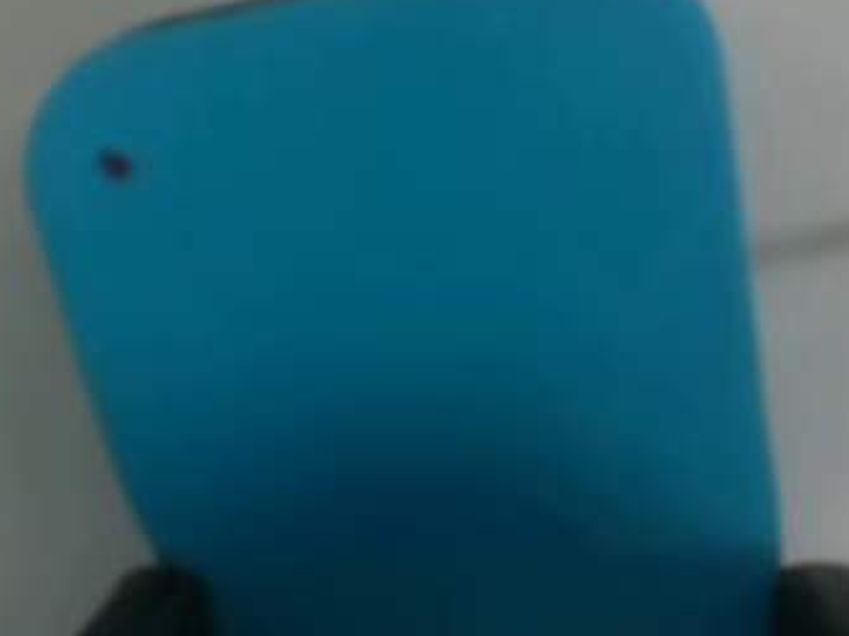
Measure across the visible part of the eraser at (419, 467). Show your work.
Actual span ~ 4.8 cm
Endpoints: (131, 500), (763, 428)
Span in pixels = sqrt((763 - 131)**2 + (500 - 428)**2) = 636 px
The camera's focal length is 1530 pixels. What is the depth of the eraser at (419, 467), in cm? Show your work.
Distance = focal length * actual span / span in pixels = 1530 * 4.8 / 636 = 11.5 cm
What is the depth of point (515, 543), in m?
0.12
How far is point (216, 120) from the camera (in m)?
0.11
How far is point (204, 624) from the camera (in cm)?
11.7
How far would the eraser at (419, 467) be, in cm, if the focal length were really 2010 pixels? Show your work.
Distance = focal length * actual span / span in pixels = 2010 * 4.8 / 636 = 15.2 cm
